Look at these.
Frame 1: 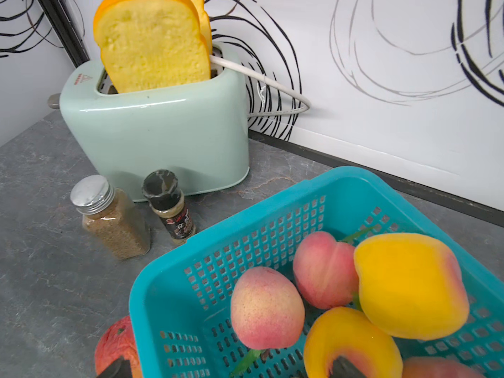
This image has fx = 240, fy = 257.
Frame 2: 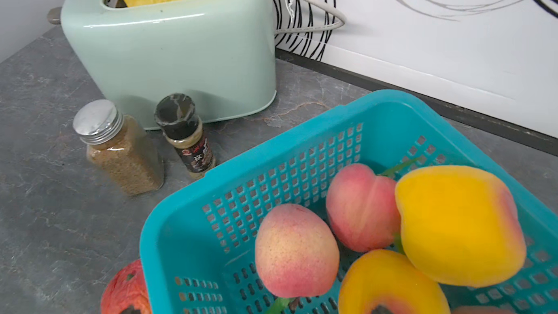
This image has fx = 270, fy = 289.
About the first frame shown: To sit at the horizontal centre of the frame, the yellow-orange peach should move left.
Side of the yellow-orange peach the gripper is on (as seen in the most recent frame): left
